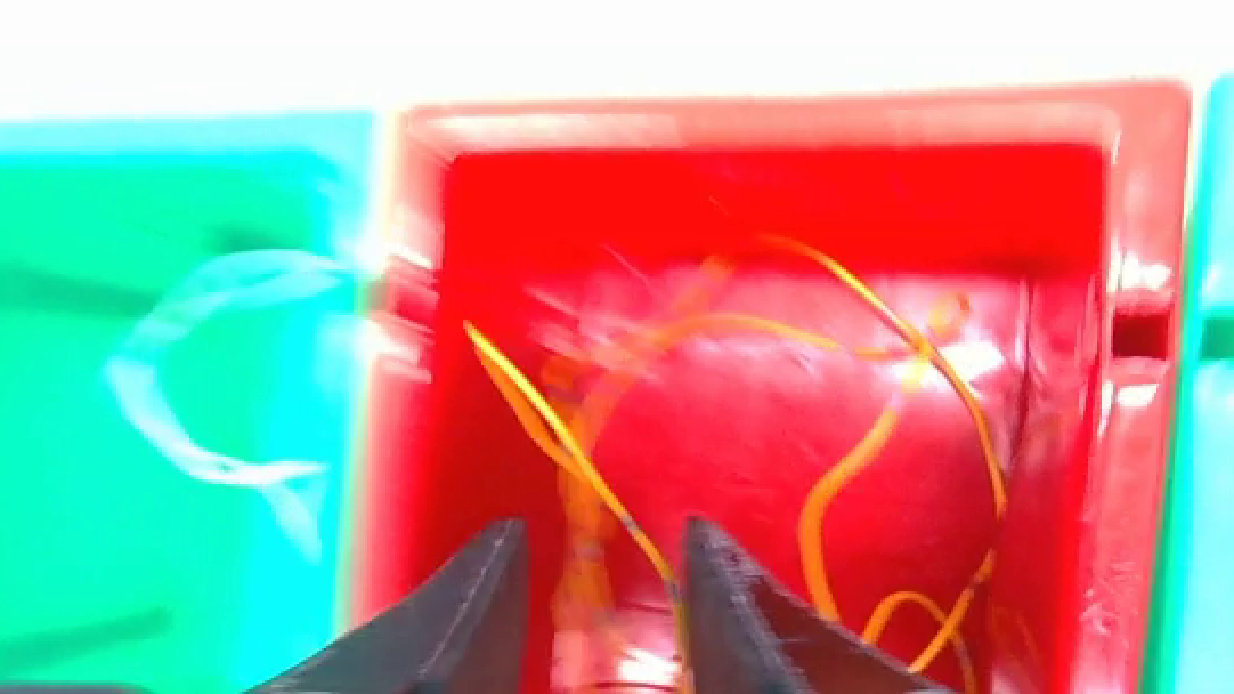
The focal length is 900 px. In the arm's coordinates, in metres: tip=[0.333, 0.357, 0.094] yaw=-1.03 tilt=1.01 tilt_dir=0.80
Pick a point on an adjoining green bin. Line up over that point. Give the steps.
Adjoining green bin: at (85, 558)
Spot straight below the gripper: (713, 530)
Error right in the picture ≈ -0.153 m
Error up in the picture ≈ -0.007 m
Picture right, in the arm's axes = (cos(yaw), sin(yaw)) = (cos(-1.03), sin(-1.03)) = (0.515, -0.857)
Picture up, in the arm's axes = (-sin(yaw), cos(yaw)) = (0.857, 0.515)
Move = error right · picture right + error up · picture up = -0.153 · (0.515, -0.857) + (-0.007) · (0.857, 0.515) = (-0.085, 0.128) m
Goal = tip + move = (0.333, 0.357) + (-0.085, 0.128) = (0.248, 0.485) m
Distance to move = √((-0.085)² + 0.128²) = 0.154 m
Lined up to begin with (within 0.02 m)? 0.154 ≥ 0.02, so no
